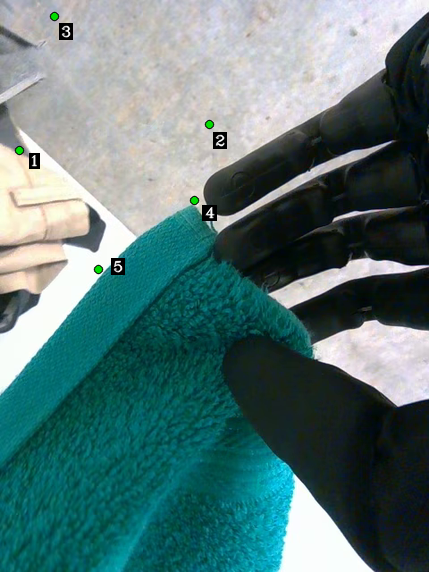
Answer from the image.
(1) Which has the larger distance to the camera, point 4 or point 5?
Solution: point 4
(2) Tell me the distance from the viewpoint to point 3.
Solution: around 54.9 cm
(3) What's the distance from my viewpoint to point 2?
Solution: around 59.6 cm
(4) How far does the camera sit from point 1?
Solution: around 39.9 cm
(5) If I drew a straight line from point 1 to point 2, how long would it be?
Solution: around 31.7 cm
